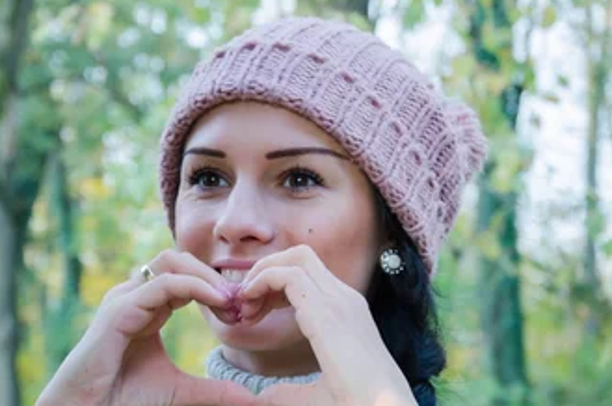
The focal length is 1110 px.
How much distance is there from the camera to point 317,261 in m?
1.73

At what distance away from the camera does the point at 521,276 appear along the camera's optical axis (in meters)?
5.26

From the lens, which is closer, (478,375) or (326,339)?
(326,339)

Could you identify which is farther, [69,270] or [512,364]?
[69,270]

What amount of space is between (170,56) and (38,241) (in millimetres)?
4439

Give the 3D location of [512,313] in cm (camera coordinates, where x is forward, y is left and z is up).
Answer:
(648, -121, -65)

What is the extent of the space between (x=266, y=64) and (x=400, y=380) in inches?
23.7

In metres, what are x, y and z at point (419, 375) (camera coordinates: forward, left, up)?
(2.06, -0.21, -0.32)

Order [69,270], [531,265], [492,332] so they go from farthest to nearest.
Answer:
[69,270]
[492,332]
[531,265]

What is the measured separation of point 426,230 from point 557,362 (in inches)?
352

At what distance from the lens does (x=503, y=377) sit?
21.2 ft

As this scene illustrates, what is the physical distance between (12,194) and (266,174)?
11.8 ft

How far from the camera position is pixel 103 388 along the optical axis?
1.81 metres

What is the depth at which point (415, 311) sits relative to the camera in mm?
2055

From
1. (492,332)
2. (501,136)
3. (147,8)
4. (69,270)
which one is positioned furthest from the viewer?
(69,270)

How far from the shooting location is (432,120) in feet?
6.83

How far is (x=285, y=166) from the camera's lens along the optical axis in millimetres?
1866

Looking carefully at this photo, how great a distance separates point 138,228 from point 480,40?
164 centimetres

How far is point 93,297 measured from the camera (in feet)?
44.1

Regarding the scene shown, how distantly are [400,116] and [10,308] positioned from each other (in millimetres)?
3463

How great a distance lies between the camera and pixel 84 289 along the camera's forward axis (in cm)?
1339

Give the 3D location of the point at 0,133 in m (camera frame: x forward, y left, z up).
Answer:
(5.33, 1.48, 0.34)
